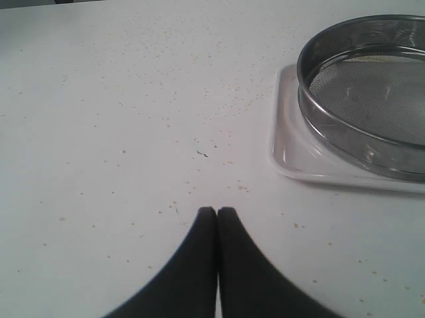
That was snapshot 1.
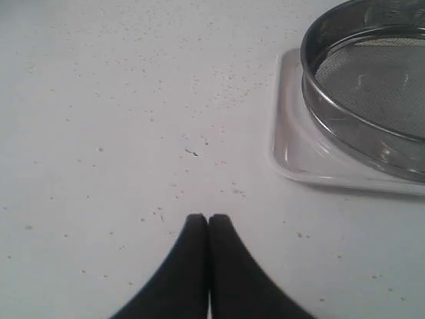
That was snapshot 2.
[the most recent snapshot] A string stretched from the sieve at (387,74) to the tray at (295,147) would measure 13.4 centimeters.
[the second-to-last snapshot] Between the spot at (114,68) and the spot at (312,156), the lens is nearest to the spot at (312,156).
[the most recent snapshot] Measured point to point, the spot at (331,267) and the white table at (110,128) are 23.0 centimeters apart.
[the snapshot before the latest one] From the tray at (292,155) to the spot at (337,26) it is 16.9 centimeters.
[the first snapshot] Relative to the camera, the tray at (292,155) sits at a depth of 31.7 centimeters.
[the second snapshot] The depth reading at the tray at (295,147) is 32.5 centimeters.
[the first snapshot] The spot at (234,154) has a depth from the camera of 32.7 centimeters.
